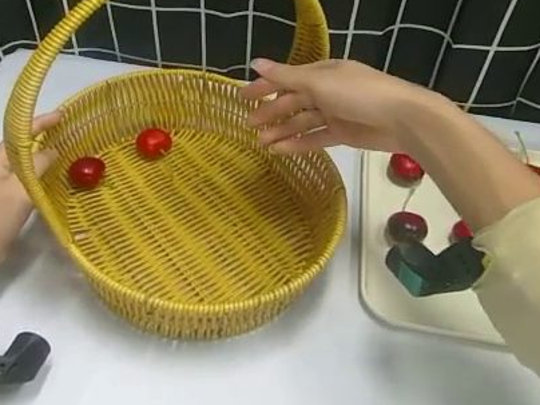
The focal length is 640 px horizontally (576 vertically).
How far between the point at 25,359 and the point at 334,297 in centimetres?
23.5

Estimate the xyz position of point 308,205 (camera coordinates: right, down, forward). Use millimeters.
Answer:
(33, 1, 571)

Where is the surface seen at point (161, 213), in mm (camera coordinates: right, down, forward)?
(-95, 11, 562)

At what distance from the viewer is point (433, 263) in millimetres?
392

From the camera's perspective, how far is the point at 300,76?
0.43 metres

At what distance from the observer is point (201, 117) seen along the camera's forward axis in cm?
61.6

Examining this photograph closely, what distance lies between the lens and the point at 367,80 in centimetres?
41.0

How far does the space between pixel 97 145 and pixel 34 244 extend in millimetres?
119

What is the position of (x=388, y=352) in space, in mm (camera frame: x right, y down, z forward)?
(83, 117, 503)

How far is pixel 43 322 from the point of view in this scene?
497 mm

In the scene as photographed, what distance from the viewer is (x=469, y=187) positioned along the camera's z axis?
0.37 m

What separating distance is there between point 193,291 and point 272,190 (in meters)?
0.13

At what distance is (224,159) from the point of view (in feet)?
1.98

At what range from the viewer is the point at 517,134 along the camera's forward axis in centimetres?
62.2

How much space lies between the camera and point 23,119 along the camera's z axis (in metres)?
0.35
